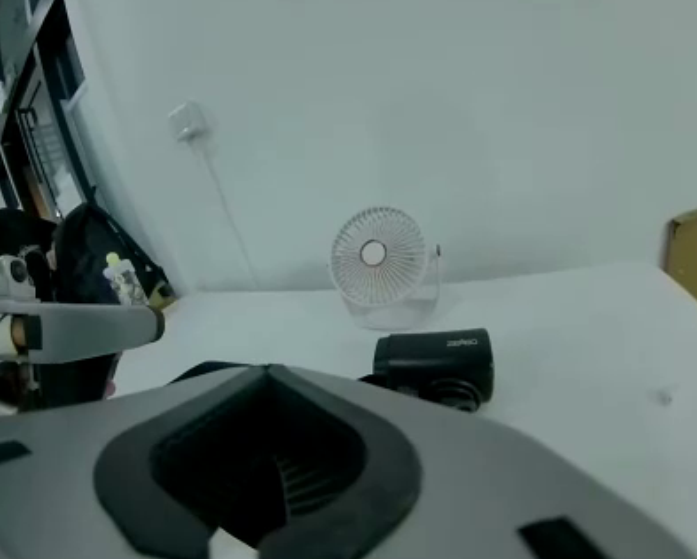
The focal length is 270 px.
Pixel (105,181) is at a depth of 1.120 meters.
The range from the camera to pixel (254,165) is 0.574 meters.
From the lens, pixel (144,339) is about 0.125 meters away.
As the crow flies, pixel (238,73) to pixel (254,165) is 0.225 meters.
Pixel (227,291) has a depth from the camera of 0.802 meters.
Pixel (105,181) and pixel (160,173) sit about 1.041 meters from each other.
